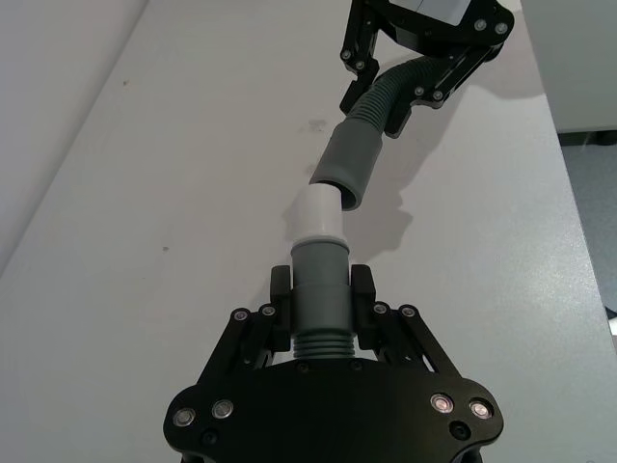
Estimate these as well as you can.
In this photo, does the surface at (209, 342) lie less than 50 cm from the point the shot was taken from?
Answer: Yes
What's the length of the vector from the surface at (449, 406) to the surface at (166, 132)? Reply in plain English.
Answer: The actual distance between the surface at (449, 406) and the surface at (166, 132) is close to 36.3 cm.
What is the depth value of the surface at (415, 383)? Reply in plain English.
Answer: The camera sees the surface at (415, 383) at a depth of 10.8 cm.
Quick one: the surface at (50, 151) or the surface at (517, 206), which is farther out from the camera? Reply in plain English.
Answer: Of the two, the surface at (517, 206) and the surface at (50, 151), the farther is the surface at (50, 151).
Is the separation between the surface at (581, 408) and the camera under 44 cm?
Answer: Yes
